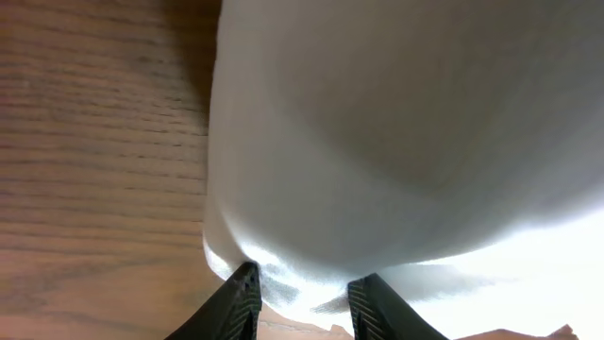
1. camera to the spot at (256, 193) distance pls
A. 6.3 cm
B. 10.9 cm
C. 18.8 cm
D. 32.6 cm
B.
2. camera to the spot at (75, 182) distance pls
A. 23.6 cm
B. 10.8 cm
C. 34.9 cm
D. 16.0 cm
B.
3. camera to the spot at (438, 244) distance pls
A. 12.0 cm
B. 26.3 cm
A.
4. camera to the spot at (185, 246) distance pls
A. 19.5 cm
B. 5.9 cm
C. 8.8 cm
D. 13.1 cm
D.
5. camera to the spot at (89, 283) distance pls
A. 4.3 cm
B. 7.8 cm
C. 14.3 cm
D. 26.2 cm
C.
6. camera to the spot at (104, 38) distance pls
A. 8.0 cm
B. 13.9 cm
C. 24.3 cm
A.
